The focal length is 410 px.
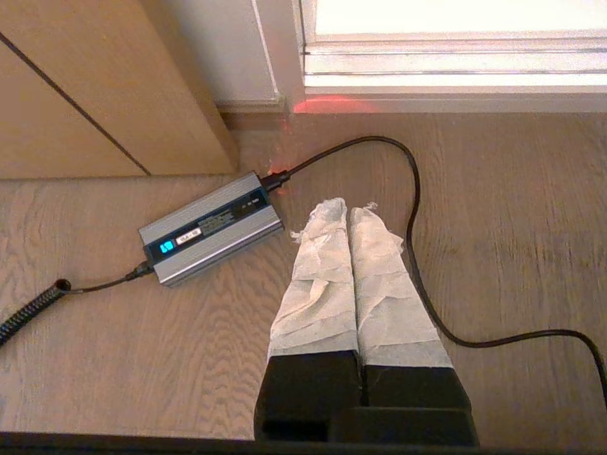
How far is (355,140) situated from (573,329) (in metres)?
0.479

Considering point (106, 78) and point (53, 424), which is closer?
point (106, 78)

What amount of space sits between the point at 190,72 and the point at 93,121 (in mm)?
175

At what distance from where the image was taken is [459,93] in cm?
72.7

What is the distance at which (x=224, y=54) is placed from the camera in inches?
24.67

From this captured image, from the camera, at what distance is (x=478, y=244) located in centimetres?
69.7

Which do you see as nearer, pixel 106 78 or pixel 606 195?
pixel 106 78

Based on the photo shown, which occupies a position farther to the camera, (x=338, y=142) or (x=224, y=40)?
(x=338, y=142)

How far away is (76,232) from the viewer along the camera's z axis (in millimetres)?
761

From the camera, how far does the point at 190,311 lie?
2.309 feet

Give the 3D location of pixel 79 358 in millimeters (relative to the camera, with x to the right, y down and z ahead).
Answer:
(-383, 224, 697)

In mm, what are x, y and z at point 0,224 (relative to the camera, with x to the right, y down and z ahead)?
(-576, -5, 778)

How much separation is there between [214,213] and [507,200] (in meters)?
0.506

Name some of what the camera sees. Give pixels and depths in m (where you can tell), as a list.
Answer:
- black cable [414,209]
- grey power brick [212,228]: 0.688 m

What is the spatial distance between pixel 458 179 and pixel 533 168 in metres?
0.135

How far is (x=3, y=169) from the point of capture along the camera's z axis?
736 millimetres

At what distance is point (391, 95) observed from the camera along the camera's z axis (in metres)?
0.738

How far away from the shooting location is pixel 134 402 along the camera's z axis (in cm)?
67.0
